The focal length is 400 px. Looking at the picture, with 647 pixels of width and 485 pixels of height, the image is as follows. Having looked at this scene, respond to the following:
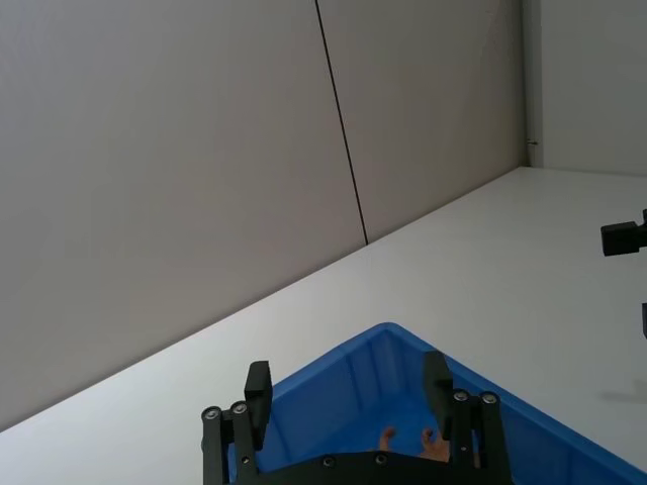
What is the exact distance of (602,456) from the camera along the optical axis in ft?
0.666

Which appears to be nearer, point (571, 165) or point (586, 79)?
point (586, 79)

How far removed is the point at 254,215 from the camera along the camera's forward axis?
0.539 meters

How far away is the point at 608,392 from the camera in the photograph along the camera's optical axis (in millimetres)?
321

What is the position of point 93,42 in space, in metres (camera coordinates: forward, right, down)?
(0.405, -0.238, -0.199)

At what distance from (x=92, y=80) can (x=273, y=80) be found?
20.7 centimetres

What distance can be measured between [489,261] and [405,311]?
0.150 metres

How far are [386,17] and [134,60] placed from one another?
1.169 feet

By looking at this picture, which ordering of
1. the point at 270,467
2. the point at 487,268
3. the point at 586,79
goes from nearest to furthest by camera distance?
the point at 270,467 < the point at 487,268 < the point at 586,79

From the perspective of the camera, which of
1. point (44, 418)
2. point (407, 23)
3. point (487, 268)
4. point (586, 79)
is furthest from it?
point (586, 79)

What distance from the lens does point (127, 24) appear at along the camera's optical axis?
417 millimetres

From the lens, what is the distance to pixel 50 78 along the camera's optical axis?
1.284 ft

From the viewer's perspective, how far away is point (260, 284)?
1.860 feet

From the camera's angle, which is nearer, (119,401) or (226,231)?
(119,401)

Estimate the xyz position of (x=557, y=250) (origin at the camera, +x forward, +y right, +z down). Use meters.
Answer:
(0.522, 0.307, 0.018)

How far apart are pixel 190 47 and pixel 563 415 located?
51.5 centimetres

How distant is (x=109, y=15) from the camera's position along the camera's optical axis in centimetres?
40.7

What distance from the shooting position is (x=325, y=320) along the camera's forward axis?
0.491m

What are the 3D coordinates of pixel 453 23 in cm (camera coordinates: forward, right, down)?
(64.2, 20.8, -34.6)

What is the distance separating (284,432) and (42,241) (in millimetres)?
322

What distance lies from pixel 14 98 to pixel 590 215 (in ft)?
2.363

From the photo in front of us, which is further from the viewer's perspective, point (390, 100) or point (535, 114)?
point (535, 114)

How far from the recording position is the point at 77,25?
0.395 meters
